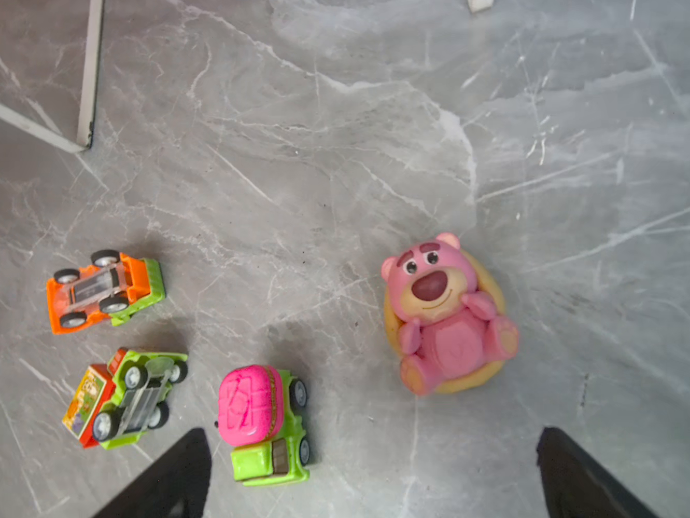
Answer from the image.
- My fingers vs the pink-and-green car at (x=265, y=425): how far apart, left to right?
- Left by 1.7in
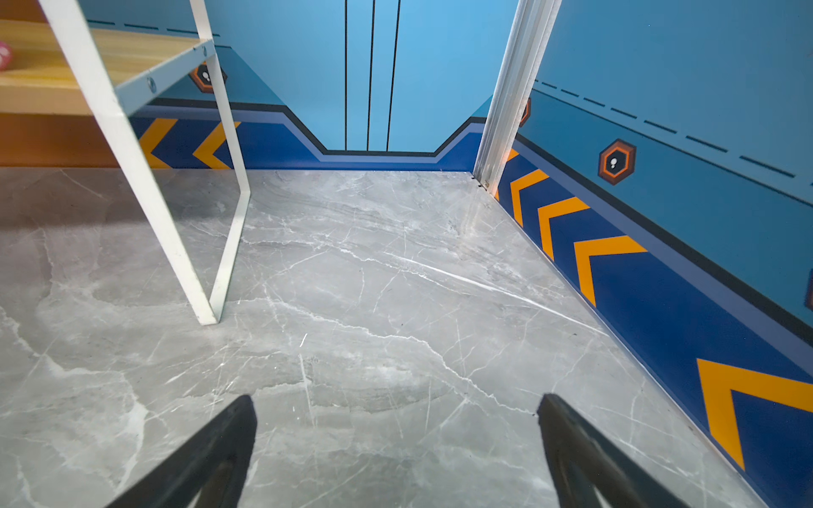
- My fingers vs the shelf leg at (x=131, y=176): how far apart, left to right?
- Left by 5.3in
